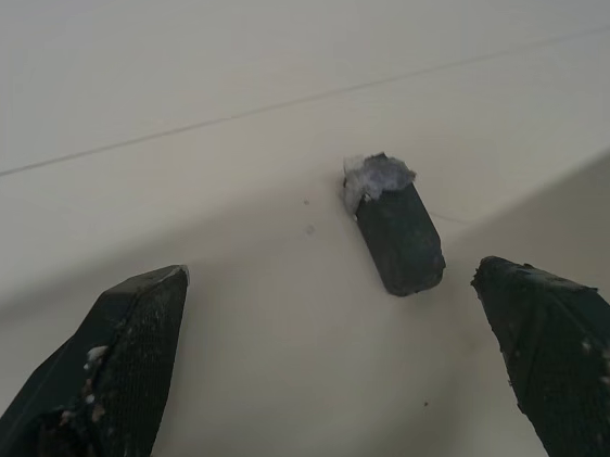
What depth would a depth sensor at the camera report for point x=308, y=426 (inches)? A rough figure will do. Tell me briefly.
Roughly 4 inches.
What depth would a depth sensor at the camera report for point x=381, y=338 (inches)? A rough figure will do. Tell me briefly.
Roughly 5 inches.
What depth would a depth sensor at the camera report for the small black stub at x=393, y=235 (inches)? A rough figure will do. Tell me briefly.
Roughly 4 inches.
